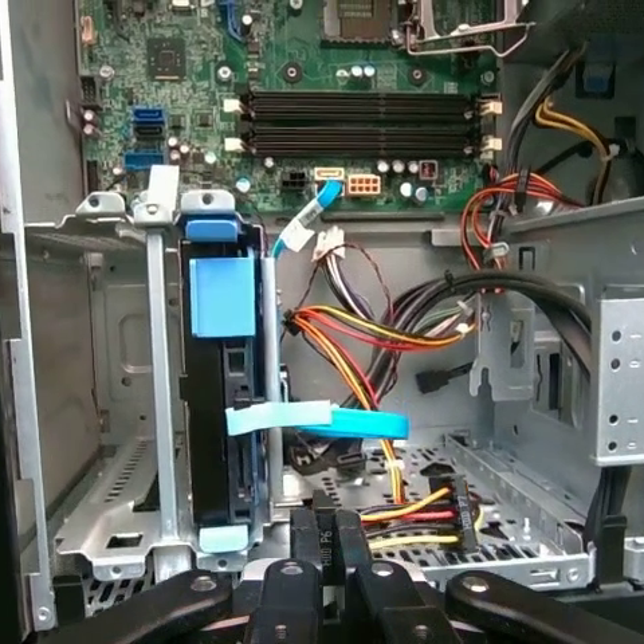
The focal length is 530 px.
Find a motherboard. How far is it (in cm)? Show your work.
Location: (274, 99)
Opposite edges: (81, 109), (478, 109)
Apparent span = 478 - 81 = 397 px
Actual span ≈ 22.4 cm
Depth = focal length · actual span / apparent span = 530 · 22.4 / 397 = 29.9 cm
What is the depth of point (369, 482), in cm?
28.6
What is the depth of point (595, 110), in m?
0.334
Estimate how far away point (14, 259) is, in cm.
16.0
